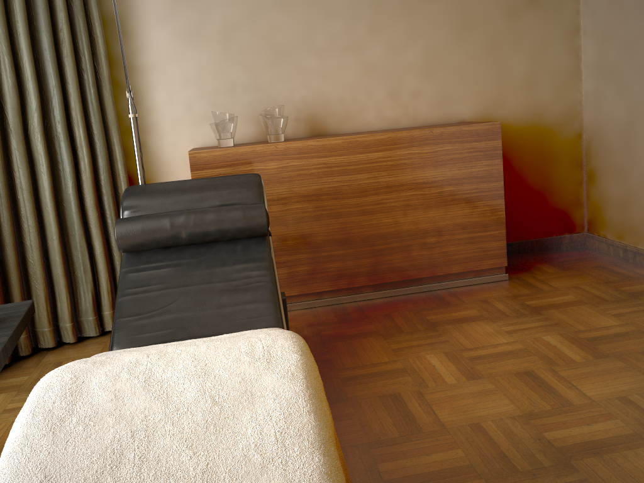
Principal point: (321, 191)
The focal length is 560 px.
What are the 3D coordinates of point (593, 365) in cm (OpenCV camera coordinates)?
(102, 65, 209)

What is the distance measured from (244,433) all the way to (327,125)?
96.2 inches

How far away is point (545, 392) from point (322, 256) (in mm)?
1328

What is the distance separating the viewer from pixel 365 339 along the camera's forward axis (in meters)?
2.51

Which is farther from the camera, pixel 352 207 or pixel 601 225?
pixel 601 225

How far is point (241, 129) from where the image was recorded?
3.24 meters

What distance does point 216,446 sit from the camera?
1010mm

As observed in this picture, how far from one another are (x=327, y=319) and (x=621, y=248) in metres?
1.88

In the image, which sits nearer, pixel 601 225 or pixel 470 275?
pixel 470 275

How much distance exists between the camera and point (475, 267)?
310 centimetres

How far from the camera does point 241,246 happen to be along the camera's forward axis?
215 cm

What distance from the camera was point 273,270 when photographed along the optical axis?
2.07 m

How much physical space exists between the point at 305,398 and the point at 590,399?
4.05 ft

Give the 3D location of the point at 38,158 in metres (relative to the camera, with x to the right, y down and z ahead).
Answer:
(-1.34, -0.15, 2.62)

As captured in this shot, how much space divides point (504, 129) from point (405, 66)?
754 mm

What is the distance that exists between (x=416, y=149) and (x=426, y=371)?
1.23m

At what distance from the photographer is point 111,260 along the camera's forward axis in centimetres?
291

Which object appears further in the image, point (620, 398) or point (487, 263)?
point (487, 263)

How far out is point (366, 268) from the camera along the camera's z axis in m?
3.00

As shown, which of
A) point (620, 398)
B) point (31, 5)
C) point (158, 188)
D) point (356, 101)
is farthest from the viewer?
point (356, 101)

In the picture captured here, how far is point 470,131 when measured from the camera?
3001 mm

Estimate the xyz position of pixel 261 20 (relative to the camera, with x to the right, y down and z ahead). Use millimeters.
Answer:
(-348, -980, 3182)

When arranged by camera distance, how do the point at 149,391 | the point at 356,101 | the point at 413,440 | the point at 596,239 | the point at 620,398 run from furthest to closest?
the point at 596,239
the point at 356,101
the point at 620,398
the point at 413,440
the point at 149,391
